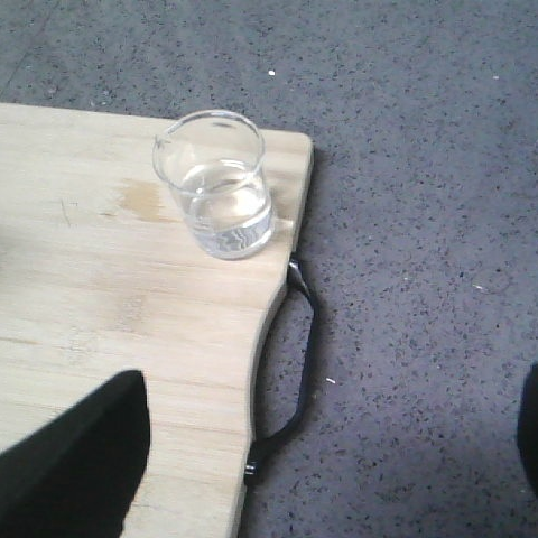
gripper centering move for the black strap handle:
1 inch to the left and 4 inches down
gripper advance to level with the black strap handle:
4 inches
